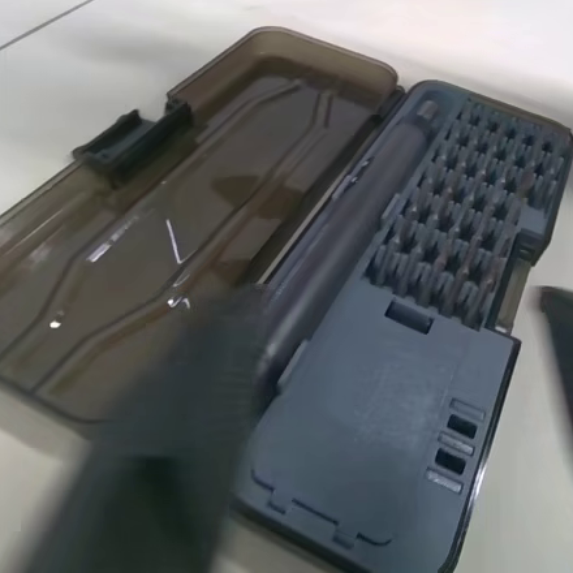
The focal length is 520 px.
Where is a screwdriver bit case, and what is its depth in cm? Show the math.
Pixel: (425, 192)
Edges: (22, 203), (513, 365)
Apparent size = √((513 - 22)² + (365 - 203)²) = 517 px
Actual size ≈ 16.6 cm
Distance = focal length · actual size / apparent size = 520 · 16.6 / 517 = 16.7 cm
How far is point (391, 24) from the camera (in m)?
0.303
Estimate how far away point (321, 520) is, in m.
0.113
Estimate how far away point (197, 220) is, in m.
0.187
